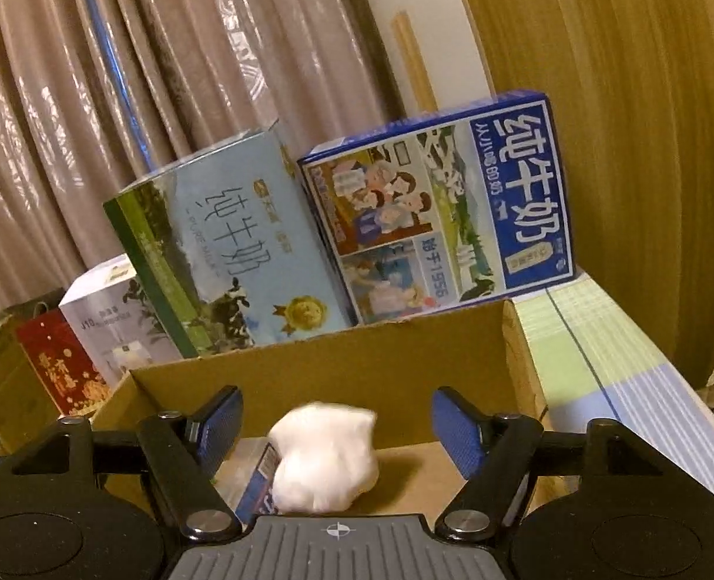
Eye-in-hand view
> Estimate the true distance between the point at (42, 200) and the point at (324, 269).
The distance is about 138.6 centimetres.
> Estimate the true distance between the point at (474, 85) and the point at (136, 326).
The distance is about 55.3 centimetres.
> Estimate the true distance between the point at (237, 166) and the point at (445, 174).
The distance is about 21.7 centimetres.
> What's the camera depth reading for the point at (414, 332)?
Its depth is about 30.6 centimetres.
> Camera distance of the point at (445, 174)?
Maybe 45.4 centimetres.
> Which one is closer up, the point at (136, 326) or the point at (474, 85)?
the point at (136, 326)
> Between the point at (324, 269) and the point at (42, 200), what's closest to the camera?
The nearer one is the point at (324, 269).
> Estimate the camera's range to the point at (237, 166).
Its depth is about 41.1 centimetres.
